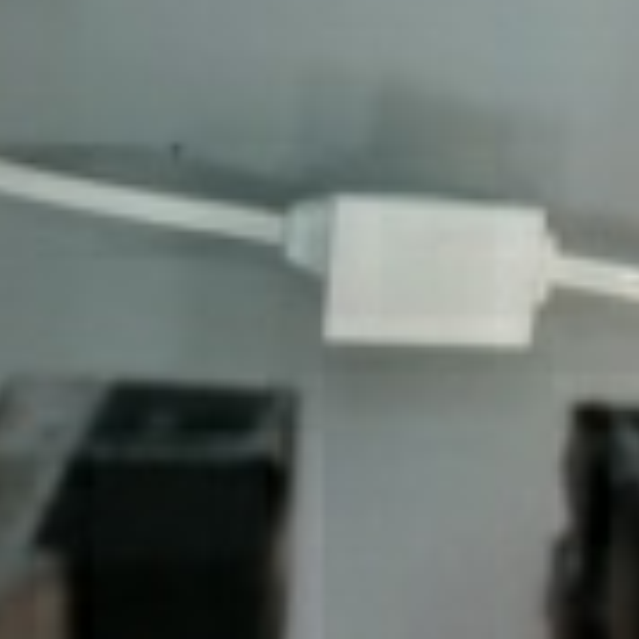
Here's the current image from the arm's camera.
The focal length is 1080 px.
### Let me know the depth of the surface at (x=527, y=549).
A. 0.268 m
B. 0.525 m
A

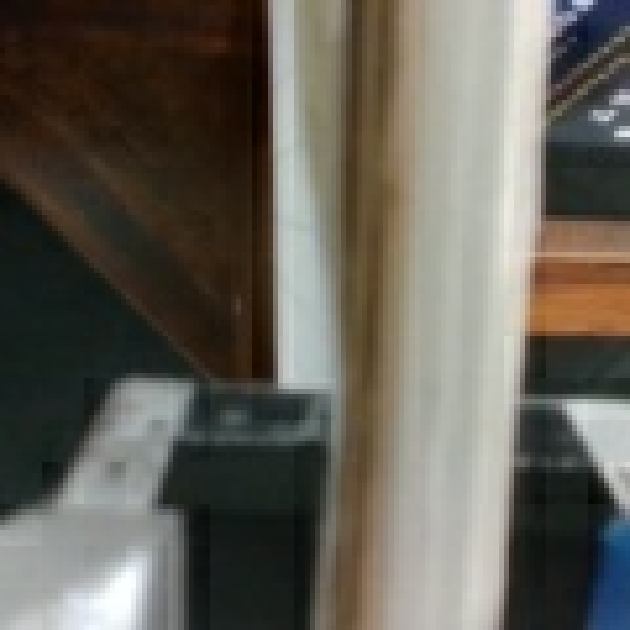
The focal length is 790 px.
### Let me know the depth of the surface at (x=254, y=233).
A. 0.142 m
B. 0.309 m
B

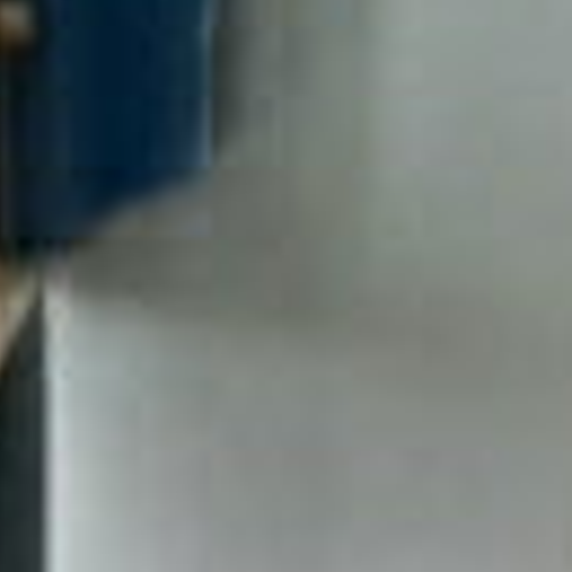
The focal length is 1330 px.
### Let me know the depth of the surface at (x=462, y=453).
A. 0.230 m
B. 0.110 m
B

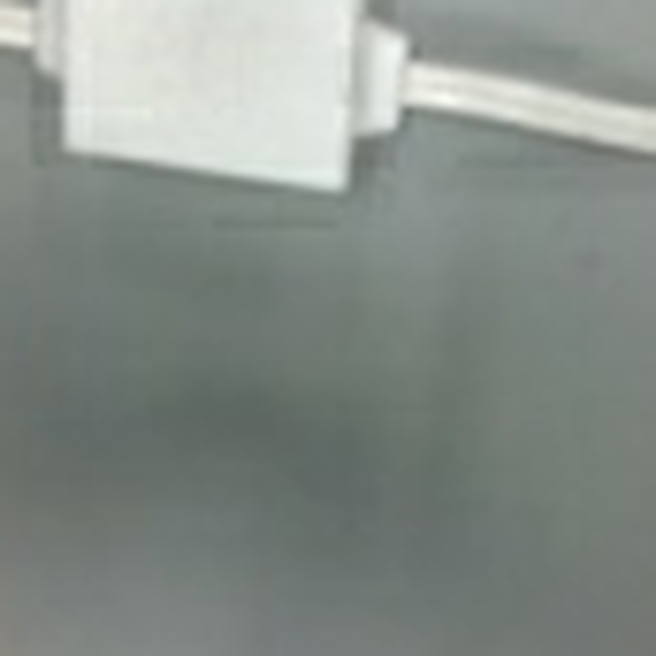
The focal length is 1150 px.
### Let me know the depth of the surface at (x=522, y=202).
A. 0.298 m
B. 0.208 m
B

